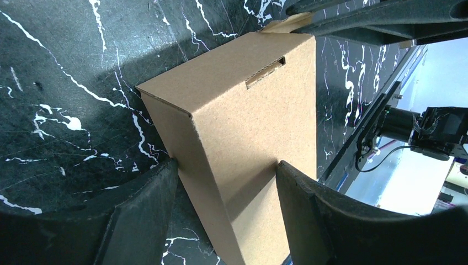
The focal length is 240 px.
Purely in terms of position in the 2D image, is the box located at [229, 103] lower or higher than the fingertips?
Higher.
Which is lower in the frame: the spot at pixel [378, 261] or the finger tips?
The spot at pixel [378, 261].
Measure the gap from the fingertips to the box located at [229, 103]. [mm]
Roughly 54 millimeters.
